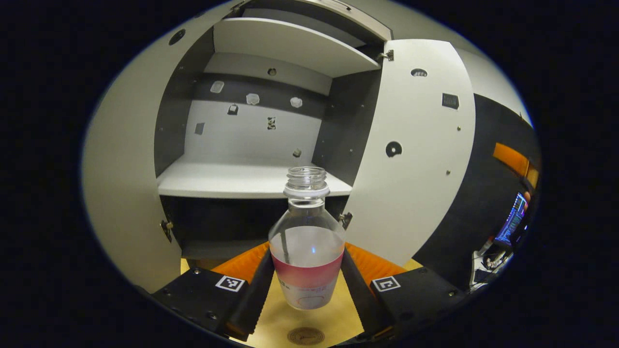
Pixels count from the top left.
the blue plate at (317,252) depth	Blue plate not found.
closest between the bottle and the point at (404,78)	The bottle.
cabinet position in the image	(251,179)
